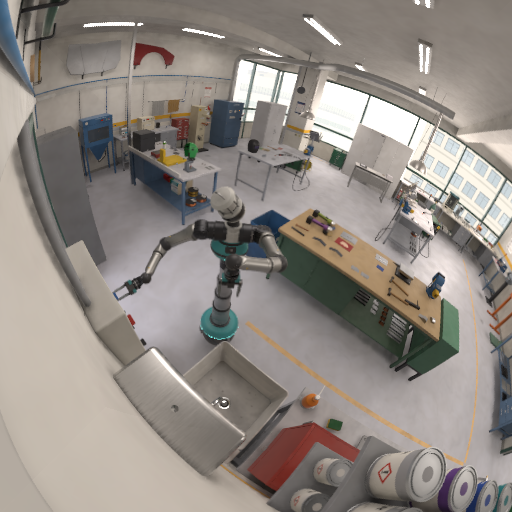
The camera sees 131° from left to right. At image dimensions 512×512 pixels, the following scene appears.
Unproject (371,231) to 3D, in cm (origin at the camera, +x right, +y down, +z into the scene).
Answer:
(266.9, -56.6, 466.7)

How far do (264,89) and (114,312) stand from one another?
39470mm

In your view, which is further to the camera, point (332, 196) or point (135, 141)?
point (332, 196)

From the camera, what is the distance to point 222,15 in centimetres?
218.3

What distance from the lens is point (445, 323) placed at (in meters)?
1.818

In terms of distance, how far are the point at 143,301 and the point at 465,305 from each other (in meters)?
6.329

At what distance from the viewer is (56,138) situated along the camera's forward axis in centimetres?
130.5

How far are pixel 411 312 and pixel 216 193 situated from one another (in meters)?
2.197

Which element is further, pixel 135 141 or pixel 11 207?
pixel 135 141

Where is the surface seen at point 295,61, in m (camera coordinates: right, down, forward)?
(1.005, -4.951, 4.098)

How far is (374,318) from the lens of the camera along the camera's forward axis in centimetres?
256.4

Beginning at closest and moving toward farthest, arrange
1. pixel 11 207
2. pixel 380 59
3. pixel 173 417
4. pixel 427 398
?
pixel 11 207, pixel 173 417, pixel 427 398, pixel 380 59

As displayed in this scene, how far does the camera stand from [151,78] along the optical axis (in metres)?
4.011

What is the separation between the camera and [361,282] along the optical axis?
207.7 cm

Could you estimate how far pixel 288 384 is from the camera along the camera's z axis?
6.620 feet

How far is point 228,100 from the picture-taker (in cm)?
590.4

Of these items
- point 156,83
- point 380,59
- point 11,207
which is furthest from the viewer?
point 156,83

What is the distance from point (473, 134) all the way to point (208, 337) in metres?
6.625

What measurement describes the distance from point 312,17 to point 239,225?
320.6 cm

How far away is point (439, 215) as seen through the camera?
19.959 ft

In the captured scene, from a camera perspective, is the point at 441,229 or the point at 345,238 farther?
the point at 441,229

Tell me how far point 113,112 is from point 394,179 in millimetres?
8605

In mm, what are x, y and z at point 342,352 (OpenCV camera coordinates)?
(1043, 1164, 2383)
